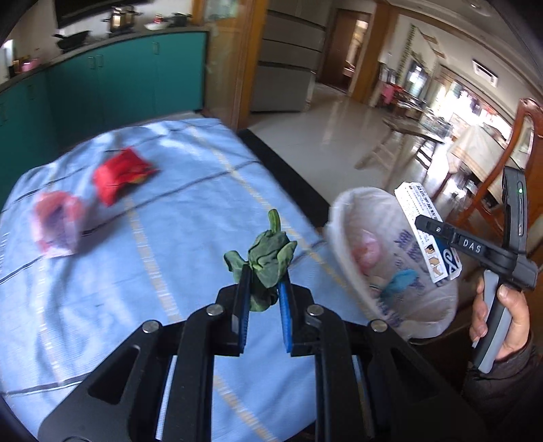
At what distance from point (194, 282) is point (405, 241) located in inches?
16.29

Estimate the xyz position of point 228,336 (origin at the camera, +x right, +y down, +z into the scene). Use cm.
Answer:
(-1.2, 4.2, 6.5)

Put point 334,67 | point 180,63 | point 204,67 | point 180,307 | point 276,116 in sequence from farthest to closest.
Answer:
1. point 334,67
2. point 276,116
3. point 204,67
4. point 180,63
5. point 180,307

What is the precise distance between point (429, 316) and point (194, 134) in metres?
0.547

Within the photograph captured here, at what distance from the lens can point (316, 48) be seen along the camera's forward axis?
1425mm

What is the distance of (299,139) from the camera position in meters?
1.517

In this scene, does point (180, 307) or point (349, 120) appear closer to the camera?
point (180, 307)

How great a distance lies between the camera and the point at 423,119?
11.835 ft

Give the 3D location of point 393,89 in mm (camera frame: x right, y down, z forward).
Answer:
(2418, -2388, 2755)

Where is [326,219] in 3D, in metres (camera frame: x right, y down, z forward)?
(0.308, 0.005, 0.971)

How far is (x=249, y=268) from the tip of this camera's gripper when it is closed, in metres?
0.022

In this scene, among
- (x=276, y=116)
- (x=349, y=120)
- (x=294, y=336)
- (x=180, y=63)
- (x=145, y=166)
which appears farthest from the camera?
(x=349, y=120)

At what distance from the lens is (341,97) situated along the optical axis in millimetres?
3218

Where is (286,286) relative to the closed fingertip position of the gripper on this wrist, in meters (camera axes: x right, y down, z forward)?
(0.011, -0.003, -0.036)

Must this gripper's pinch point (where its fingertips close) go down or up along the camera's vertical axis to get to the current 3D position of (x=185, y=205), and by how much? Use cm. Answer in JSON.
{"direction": "up", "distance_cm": 5.1}

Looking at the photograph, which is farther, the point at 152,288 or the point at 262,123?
the point at 262,123

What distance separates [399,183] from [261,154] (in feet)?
3.634

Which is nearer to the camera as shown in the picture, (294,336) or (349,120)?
(294,336)

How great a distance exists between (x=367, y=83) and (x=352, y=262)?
14.143ft

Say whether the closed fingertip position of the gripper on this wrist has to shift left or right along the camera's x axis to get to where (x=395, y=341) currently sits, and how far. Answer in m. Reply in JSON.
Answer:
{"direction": "right", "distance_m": 0.045}

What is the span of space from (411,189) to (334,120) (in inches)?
87.65

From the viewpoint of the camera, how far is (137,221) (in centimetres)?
21.7

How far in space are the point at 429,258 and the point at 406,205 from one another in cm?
7.5

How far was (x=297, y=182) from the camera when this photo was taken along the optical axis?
1.133 metres

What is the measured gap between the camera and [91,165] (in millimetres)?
263

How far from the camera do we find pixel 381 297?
0.350 meters

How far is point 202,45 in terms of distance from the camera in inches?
45.02
